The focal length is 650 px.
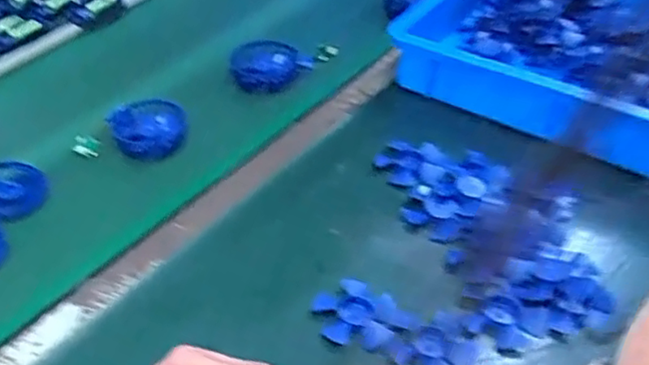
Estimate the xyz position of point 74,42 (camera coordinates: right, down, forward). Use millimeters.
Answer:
(-379, -214, 938)

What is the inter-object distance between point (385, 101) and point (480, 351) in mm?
369

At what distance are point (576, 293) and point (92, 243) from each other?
1.537 ft

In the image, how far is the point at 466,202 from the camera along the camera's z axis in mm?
685

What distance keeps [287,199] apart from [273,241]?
61mm

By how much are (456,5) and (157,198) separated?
469 mm

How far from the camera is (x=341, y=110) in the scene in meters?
0.821

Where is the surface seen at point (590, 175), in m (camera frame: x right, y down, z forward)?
(0.265, -0.006, 0.743)

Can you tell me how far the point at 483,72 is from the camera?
77.9cm

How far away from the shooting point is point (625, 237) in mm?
666

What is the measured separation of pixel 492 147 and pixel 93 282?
1.484 feet

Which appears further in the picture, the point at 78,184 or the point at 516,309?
the point at 78,184

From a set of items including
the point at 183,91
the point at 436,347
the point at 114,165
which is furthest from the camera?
the point at 183,91

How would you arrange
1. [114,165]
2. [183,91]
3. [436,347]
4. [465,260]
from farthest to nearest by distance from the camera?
[183,91] > [114,165] > [465,260] > [436,347]

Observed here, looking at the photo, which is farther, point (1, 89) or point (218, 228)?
point (1, 89)

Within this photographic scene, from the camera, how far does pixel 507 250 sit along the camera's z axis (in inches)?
25.44

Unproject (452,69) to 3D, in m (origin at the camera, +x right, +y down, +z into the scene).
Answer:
(0.138, -0.127, 0.788)

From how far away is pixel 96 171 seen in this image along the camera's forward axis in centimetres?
71.4

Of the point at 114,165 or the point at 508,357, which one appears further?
the point at 114,165

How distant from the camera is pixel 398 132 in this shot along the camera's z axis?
788 mm

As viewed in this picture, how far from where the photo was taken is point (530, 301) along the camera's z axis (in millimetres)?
607

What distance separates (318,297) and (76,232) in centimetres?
27.8

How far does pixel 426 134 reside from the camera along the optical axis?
2.558ft
